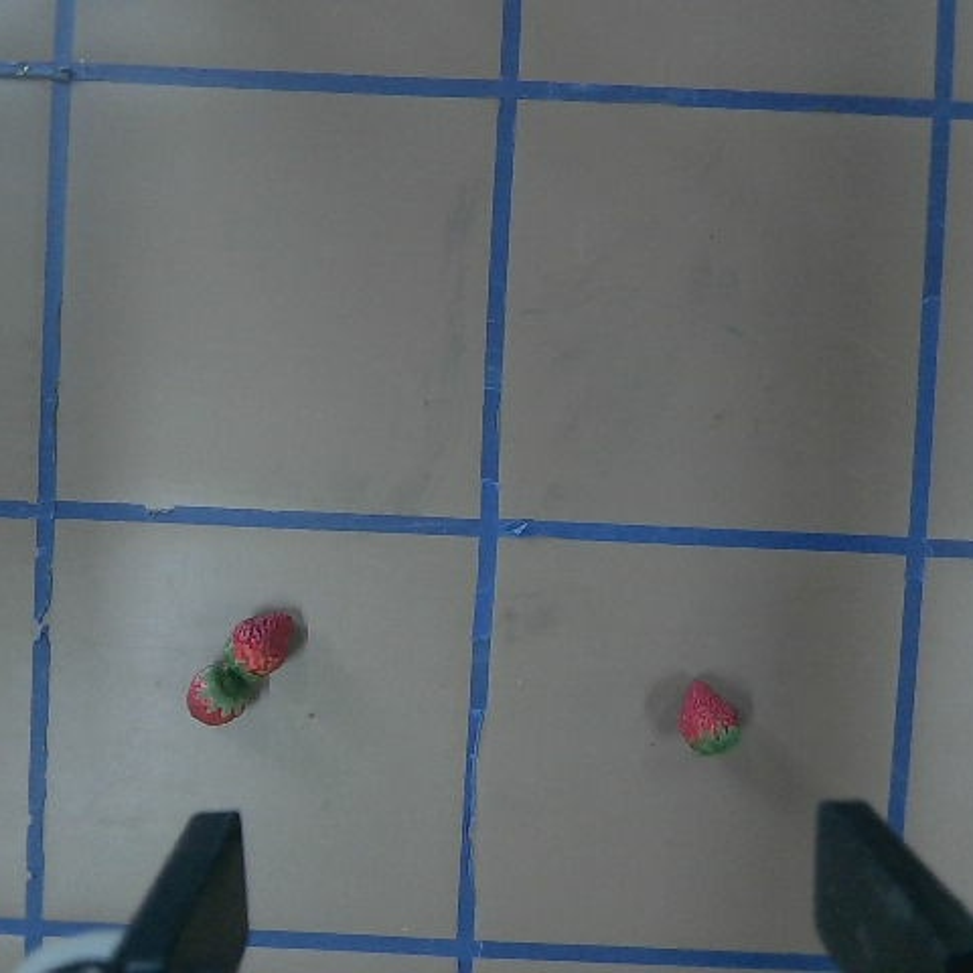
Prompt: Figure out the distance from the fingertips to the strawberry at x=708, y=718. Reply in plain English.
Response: Something like 14.2 inches.

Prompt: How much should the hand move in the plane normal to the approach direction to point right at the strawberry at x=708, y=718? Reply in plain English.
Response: Shift 4.7 inches to the right and 3.8 inches down.

